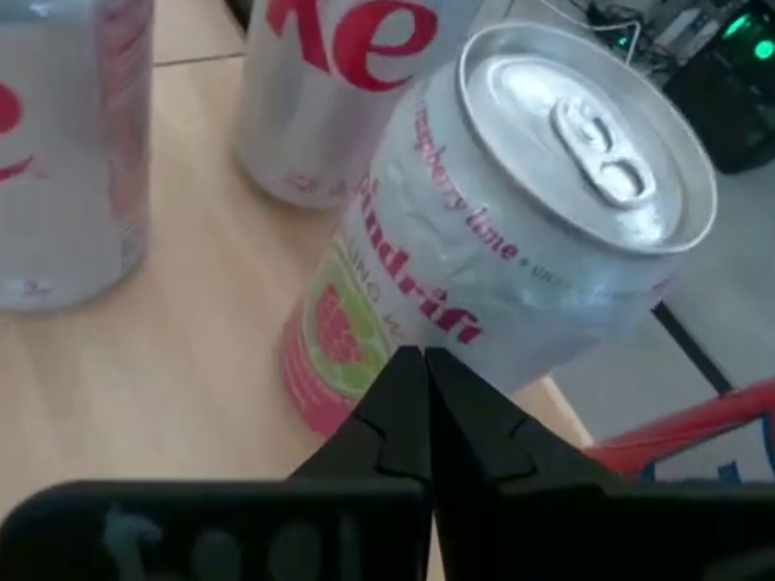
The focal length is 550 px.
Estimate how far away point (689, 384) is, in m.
1.38
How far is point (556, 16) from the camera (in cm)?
225.8
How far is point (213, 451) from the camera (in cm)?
16.4
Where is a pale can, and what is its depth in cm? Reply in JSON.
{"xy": [502, 225], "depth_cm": 9.3}
